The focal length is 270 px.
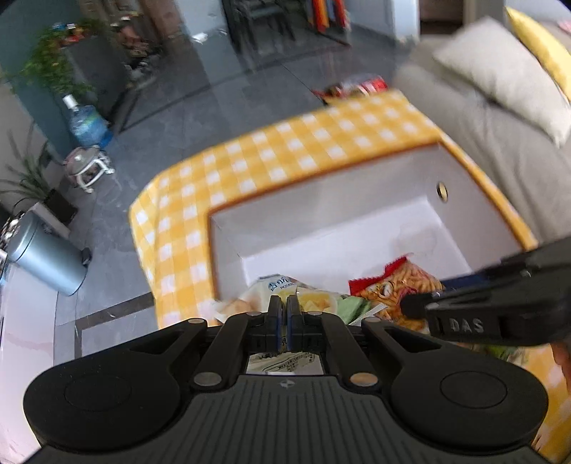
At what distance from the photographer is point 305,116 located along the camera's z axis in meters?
0.537

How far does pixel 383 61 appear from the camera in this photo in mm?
1557

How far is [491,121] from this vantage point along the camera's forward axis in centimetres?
46.1

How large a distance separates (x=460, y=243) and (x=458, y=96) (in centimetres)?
51.5

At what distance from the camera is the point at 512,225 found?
19.5 cm

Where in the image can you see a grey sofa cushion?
[500,78]

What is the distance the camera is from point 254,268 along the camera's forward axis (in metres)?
0.363

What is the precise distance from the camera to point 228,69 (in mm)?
1954

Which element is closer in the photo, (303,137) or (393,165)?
(393,165)

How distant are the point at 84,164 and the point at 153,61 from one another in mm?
3164

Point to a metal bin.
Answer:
[46, 256]

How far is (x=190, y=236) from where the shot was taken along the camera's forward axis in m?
0.421

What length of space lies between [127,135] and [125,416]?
223.3cm

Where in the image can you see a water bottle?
[87,124]

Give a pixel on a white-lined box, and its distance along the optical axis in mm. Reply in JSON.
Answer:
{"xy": [321, 199], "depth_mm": 314}

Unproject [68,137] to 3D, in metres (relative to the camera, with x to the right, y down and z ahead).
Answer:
(-1.896, -0.885, 1.601)

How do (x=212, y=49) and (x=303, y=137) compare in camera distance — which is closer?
(x=303, y=137)

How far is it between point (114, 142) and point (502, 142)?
2.349 metres

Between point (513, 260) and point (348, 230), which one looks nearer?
point (513, 260)

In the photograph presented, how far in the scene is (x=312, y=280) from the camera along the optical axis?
337 millimetres

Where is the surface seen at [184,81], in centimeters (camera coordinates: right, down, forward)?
(-96.9, -149.7, 207.5)
